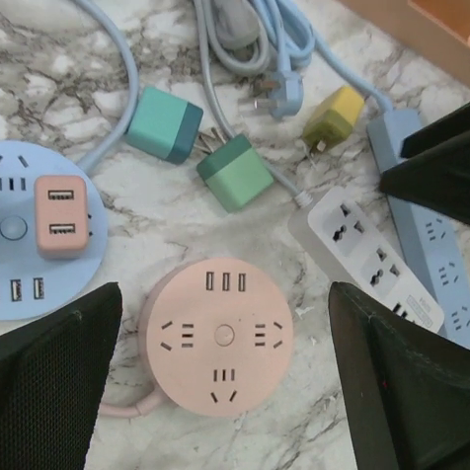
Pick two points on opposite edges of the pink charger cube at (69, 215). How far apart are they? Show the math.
Real size ≈ 2.5 cm
Opposite edges: (36, 217), (88, 215)
Size in pixels = √((88 - 36)² + (217 - 215)²) = 52 px
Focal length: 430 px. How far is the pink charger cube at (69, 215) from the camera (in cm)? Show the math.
Depth = focal length · real size / size in pixels = 430 · 2.5 / 52 = 20.7 cm
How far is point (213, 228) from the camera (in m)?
0.334
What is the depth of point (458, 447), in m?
0.064
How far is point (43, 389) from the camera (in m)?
0.090
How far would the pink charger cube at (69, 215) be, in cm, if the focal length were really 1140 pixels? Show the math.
Depth = focal length · real size / size in pixels = 1140 · 2.5 / 52 = 54.8 cm
